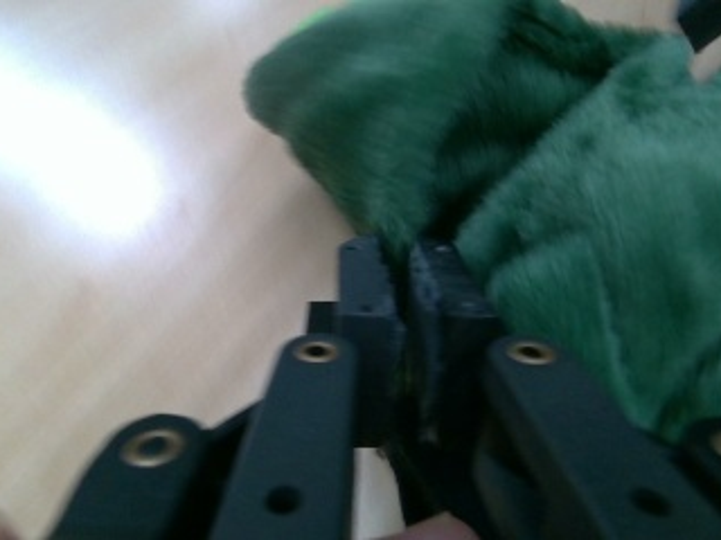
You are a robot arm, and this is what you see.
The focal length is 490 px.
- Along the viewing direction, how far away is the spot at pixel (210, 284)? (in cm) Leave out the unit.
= 16.7
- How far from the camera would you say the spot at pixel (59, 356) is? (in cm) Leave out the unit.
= 15.5
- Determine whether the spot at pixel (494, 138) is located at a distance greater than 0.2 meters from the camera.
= nope
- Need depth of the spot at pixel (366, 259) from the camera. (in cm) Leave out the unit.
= 9.3
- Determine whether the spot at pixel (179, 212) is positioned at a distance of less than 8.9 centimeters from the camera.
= nope
